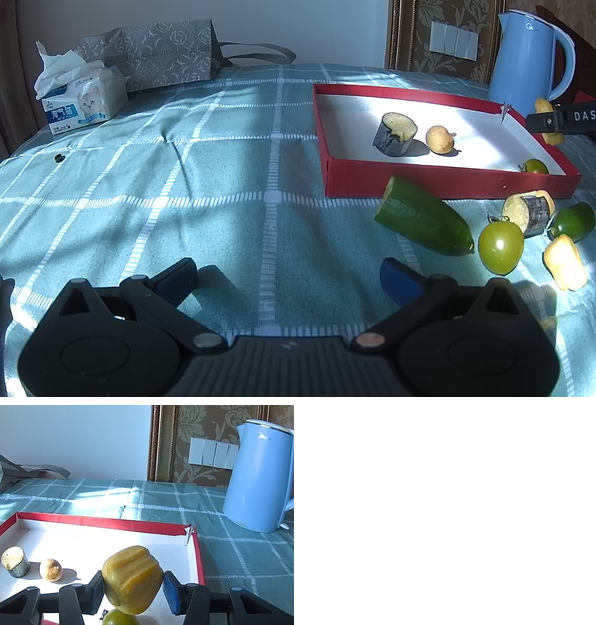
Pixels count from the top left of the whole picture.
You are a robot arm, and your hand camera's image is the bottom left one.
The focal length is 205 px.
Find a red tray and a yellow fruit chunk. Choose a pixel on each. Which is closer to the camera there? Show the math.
Red tray: pixel (92, 520), depth ≈ 33.1 cm
Yellow fruit chunk: pixel (132, 579), depth ≈ 12.2 cm
Compare the depths: 12.2 < 33.1
Closer: yellow fruit chunk
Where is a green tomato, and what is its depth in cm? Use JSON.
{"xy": [119, 621], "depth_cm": 17.4}
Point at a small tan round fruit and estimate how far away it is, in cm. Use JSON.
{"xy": [50, 569], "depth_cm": 23.4}
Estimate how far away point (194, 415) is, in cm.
56.3
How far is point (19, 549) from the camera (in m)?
0.242
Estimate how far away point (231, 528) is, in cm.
39.1
